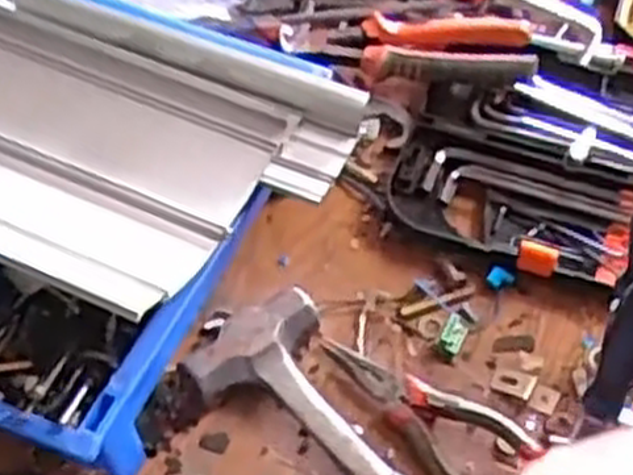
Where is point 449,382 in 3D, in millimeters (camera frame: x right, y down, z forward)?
(85, 92, 644)

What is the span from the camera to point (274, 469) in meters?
0.620

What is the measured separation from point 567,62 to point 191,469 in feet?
1.366

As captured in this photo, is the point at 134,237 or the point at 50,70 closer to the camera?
the point at 134,237

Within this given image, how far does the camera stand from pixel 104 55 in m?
0.644

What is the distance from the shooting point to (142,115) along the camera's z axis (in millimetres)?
625

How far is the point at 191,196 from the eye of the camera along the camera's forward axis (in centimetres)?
60.2

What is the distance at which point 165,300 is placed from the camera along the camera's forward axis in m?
0.545

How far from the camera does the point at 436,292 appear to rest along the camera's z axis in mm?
681

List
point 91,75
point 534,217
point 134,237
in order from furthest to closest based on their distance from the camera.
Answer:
point 534,217
point 91,75
point 134,237

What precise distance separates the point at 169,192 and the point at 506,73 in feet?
0.944

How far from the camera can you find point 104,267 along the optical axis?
0.551 meters

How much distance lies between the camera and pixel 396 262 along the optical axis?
0.704m

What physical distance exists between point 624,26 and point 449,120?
0.187m

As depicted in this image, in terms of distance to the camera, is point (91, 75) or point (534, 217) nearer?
point (91, 75)

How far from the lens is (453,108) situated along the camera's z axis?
2.475 ft

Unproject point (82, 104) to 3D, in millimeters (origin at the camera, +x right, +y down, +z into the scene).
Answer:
(-142, -81, 631)

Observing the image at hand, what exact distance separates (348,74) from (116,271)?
0.914ft

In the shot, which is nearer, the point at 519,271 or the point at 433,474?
the point at 433,474

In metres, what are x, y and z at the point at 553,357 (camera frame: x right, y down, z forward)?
(0.154, 0.078, 0.654)

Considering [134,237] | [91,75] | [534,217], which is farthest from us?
[534,217]

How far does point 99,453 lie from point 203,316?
0.153 metres
